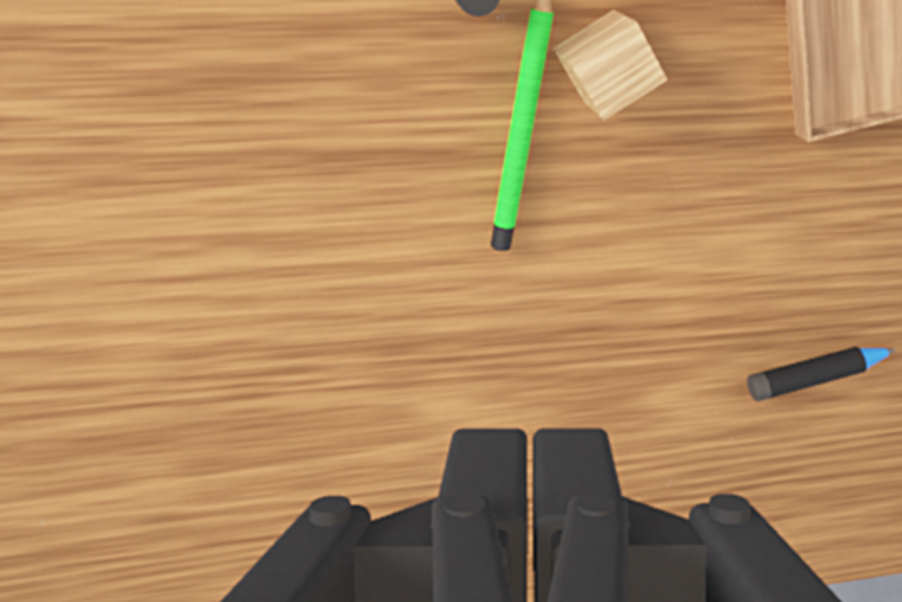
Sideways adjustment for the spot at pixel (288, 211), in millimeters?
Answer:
Maybe 119mm left.
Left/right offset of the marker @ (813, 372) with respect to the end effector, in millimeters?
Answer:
Roughly 167mm right for the marker @ (813, 372).
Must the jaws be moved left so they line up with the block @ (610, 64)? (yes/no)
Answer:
no
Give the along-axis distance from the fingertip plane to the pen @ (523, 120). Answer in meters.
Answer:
Roughly 0.313m ahead of the tips.
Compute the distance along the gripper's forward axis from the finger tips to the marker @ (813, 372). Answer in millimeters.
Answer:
About 381mm along the axis.
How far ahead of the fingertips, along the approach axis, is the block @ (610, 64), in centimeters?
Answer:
I'd say 28.7cm.
